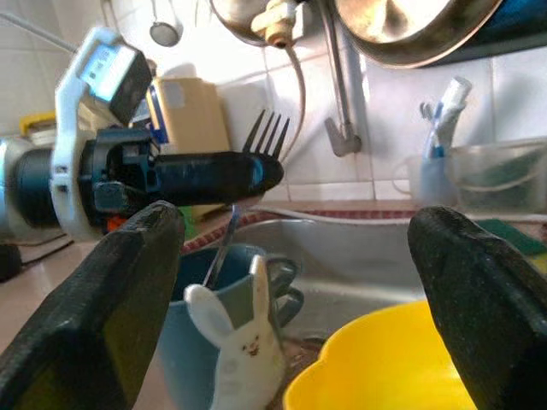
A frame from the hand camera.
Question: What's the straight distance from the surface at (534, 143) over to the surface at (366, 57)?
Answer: Best guess: 29.2 cm.

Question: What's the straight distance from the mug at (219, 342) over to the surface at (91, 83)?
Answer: Best guess: 16.1 cm.

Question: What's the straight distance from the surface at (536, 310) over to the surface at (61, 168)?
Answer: Best guess: 18.8 cm.

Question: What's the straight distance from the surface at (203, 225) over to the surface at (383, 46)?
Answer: Best guess: 44.8 cm.

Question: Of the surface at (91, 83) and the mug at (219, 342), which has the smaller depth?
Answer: I'd say the surface at (91, 83).

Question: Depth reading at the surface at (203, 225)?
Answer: 68.1 cm.

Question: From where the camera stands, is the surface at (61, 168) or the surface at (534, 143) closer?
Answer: That's the surface at (61, 168).

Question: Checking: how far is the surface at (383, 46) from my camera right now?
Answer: 51.0 cm.

